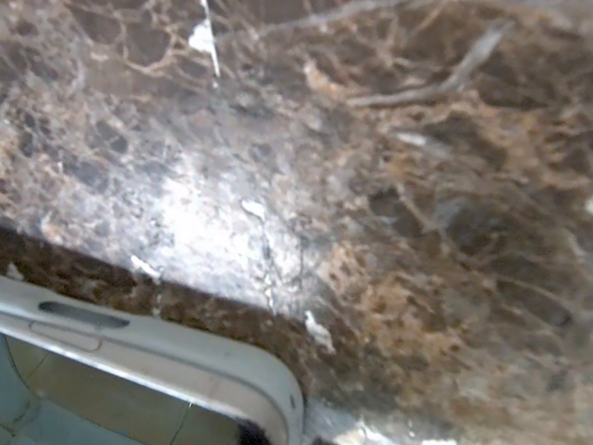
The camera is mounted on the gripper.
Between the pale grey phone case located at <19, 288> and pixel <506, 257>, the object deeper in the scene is the pale grey phone case located at <19, 288>.
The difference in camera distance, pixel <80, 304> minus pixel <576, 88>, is 0.03 m.
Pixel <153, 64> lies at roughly 0.09 m from the camera.
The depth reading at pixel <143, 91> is 0.09 m.
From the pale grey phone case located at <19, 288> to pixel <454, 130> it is 0.10 m.
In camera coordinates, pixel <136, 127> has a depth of 0.09 m.
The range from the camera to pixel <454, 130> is 0.08 m.
